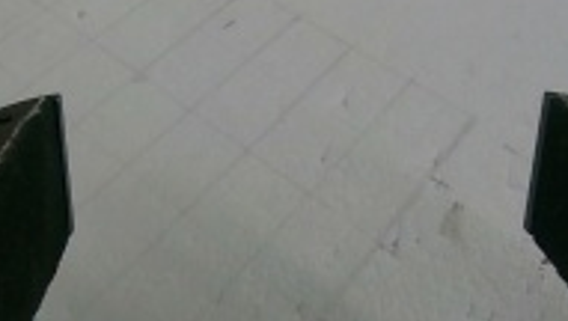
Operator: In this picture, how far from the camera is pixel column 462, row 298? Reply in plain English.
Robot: In this image, the depth of pixel column 462, row 298 is roughly 14.6 centimetres.
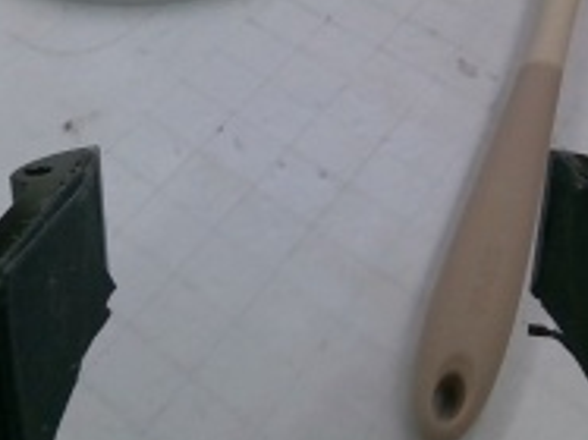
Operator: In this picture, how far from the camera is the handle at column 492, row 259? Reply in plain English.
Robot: In this image, the depth of the handle at column 492, row 259 is roughly 20.1 centimetres.
